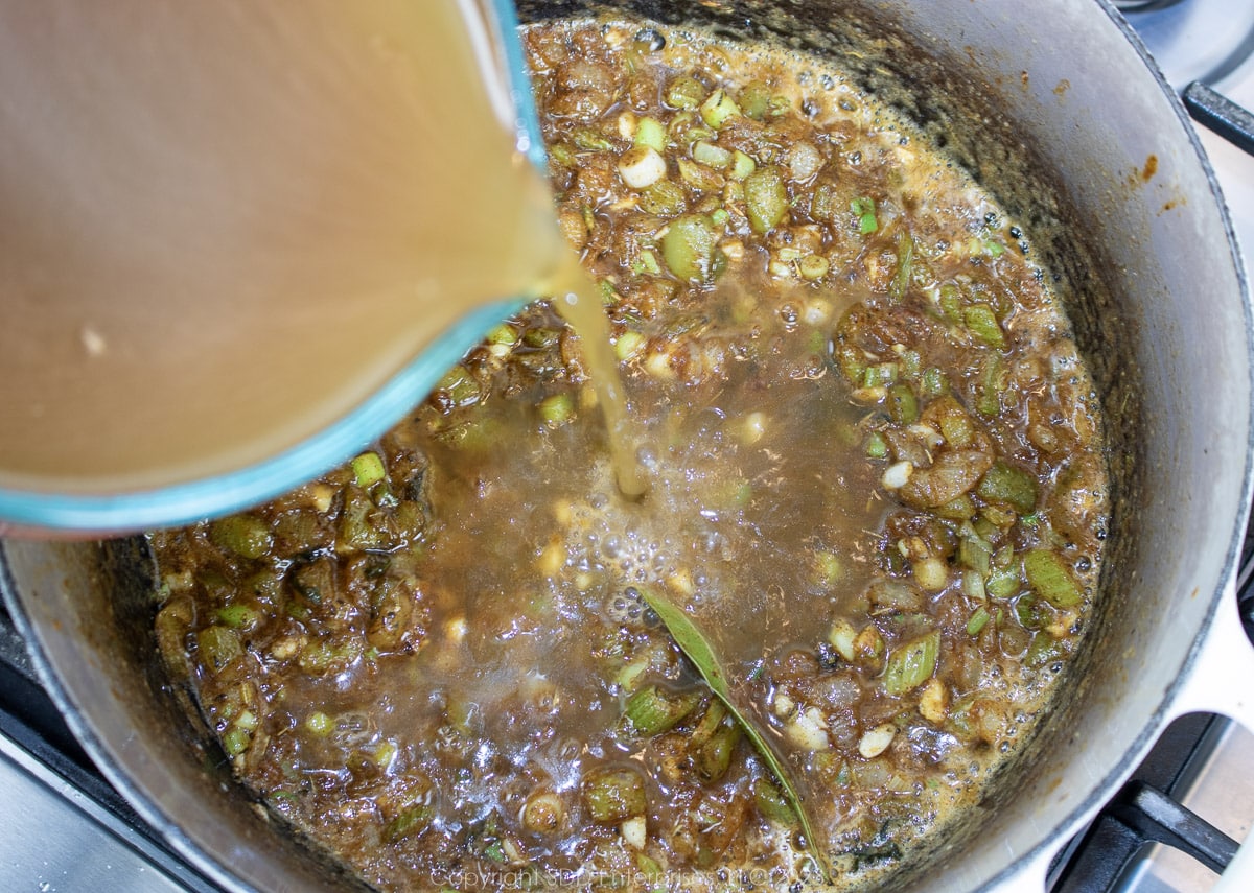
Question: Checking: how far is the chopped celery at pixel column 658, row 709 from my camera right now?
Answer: roughly 35.2 cm

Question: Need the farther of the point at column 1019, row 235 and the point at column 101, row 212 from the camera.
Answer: the point at column 1019, row 235

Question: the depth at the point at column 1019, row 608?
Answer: roughly 36.7 cm

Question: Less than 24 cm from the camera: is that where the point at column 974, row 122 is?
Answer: nope

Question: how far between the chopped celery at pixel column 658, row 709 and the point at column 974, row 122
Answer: roughly 16.7 cm

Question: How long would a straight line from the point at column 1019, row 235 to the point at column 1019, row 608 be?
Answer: roughly 9.7 cm

